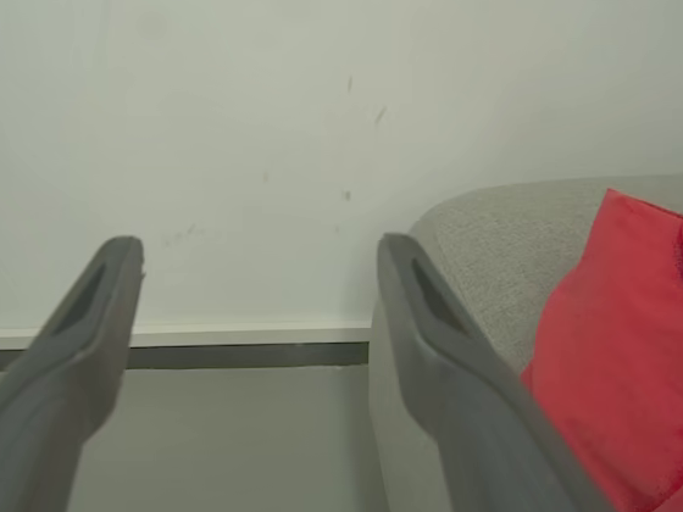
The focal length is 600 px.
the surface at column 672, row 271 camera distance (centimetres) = 26.1
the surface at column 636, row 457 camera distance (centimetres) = 23.2
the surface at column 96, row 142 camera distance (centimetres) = 58.3
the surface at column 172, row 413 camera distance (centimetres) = 69.5
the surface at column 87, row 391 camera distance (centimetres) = 8.0
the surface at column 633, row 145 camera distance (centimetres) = 63.9
